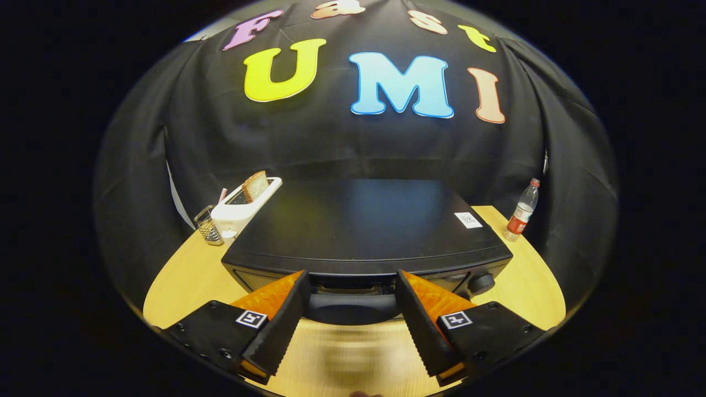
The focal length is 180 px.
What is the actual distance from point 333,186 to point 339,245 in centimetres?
14.7

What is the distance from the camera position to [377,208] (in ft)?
0.731

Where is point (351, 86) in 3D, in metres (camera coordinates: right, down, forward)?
(-0.021, -0.393, 0.425)

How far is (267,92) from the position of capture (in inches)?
15.87

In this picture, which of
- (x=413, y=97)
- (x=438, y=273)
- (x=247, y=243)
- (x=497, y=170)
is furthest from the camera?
(x=497, y=170)

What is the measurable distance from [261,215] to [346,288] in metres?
0.151

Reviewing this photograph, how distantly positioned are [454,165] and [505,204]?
427 mm

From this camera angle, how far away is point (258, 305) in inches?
2.83

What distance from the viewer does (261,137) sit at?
0.475 metres

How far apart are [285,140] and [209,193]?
43.2 cm

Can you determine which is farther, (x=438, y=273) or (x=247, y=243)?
(x=247, y=243)

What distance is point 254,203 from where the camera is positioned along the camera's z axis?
0.923 ft

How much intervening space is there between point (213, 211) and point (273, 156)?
1.056 feet

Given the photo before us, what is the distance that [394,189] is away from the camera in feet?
0.896

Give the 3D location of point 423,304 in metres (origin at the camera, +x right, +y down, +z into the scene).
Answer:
(0.038, 0.069, 0.081)

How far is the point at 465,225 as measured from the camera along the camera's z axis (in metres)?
0.183

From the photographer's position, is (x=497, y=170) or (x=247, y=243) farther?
(x=497, y=170)

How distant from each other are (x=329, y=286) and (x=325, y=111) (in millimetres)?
511

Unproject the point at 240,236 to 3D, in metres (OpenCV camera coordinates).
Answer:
(-0.135, 0.046, 0.167)

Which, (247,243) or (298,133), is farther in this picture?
(298,133)

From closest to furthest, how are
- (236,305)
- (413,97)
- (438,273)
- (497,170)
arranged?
(236,305) < (438,273) < (413,97) < (497,170)

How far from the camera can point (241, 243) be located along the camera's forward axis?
0.156m

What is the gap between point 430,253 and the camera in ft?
0.488
